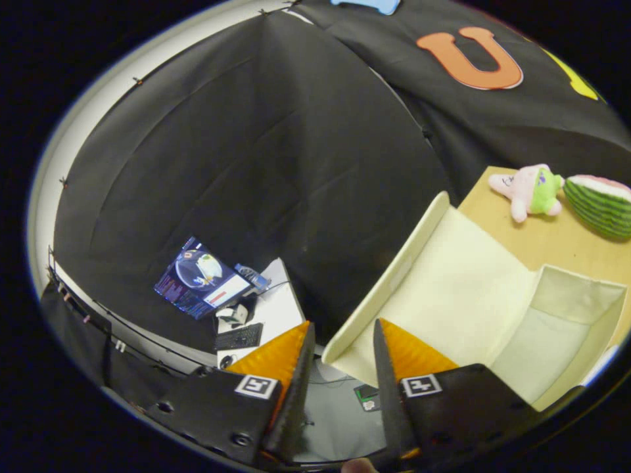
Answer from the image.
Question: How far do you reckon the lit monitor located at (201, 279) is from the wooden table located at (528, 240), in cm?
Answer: roughly 111.1 cm

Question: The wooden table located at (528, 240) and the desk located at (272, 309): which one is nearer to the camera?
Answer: the wooden table

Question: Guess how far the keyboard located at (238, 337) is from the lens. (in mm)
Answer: roughly 836 mm

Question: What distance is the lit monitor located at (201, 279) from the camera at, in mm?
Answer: roughly 796 mm

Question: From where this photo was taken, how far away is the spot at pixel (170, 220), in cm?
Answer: roughly 81.4 cm

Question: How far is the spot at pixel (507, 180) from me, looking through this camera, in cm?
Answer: roughly 42.3 cm

